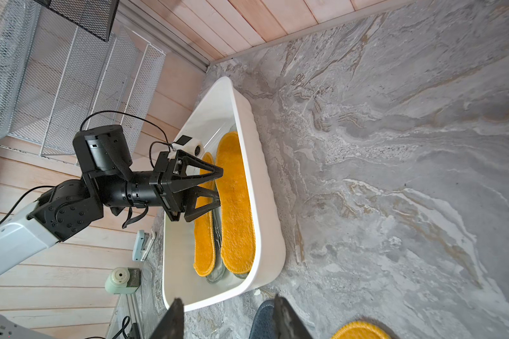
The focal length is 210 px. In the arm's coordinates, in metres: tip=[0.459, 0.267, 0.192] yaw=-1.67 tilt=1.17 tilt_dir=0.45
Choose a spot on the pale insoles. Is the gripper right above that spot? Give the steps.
Pale insoles: at (217, 276)
Going straight down, the gripper lands at: (379, 304)
Offset right in the picture ≈ -0.228 m
Offset up in the picture ≈ 0.035 m
Picture right, in the arm's axes = (cos(yaw), sin(yaw)) = (cos(-1.67), sin(-1.67)) = (-0.099, -0.995)
Picture up, in the arm's axes = (-sin(yaw), cos(yaw)) = (0.995, -0.099)
Move = offset right * picture right + offset up * picture up = -0.228 * (-0.099, -0.995) + 0.035 * (0.995, -0.099) = (0.057, 0.223) m
New position = tip + move = (0.459, 0.267) + (0.057, 0.223) = (0.516, 0.490) m
Length of the move = sqrt(0.057^2 + 0.223^2) = 0.230 m
Lined up (within 0.02 m)? 0.230 >= 0.02, so no
